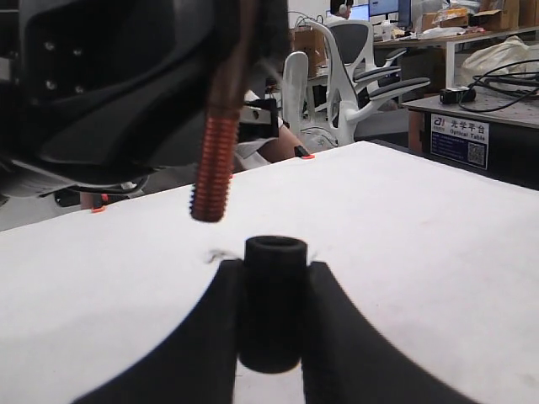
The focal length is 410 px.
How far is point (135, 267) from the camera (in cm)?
41.8
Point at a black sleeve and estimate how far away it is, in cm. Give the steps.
Pixel: (272, 299)
Edges: (266, 373), (280, 237)
Apparent size = sqrt((280 - 266)**2 + (373 - 237)**2) = 137 px
Real size ~ 3.4 cm
Depth = focal length * real size / apparent size = 410 * 3.4 / 137 = 10.2 cm
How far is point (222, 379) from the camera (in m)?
0.067
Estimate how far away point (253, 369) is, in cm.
10.3
